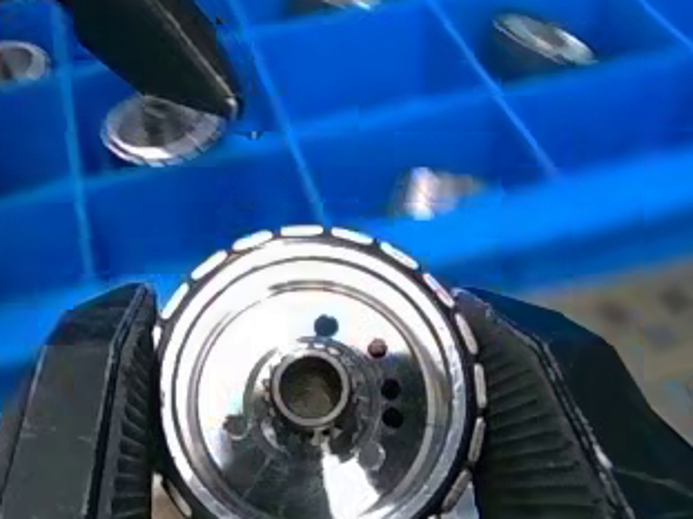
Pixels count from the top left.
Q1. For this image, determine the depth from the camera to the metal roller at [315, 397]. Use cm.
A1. 8.9 centimeters

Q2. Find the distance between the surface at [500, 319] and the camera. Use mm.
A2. 91 millimeters

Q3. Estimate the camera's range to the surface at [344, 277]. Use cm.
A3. 9.4 centimeters

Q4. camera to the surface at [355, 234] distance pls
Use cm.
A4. 9.6 centimeters

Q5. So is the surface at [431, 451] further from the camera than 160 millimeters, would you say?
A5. nope

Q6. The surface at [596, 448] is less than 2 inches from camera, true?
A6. nope

